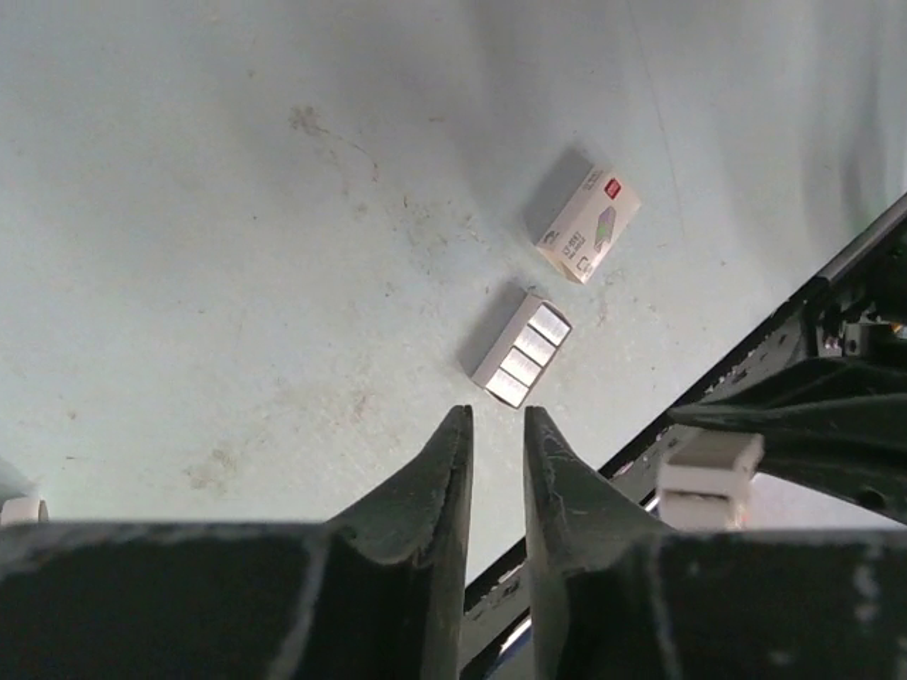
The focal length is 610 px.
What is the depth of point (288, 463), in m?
0.274
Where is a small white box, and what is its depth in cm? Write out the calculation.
Location: (601, 208)
Edge pixels: (557, 268), (623, 179)
Size in pixels = √((623 - 557)² + (268 - 179)²) = 111 px
Physical size ≈ 5.7 cm
Depth = focal length · physical size / size in pixels = 610 · 5.7 / 111 = 31.3 cm
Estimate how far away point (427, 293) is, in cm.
28.6
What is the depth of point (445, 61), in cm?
25.6
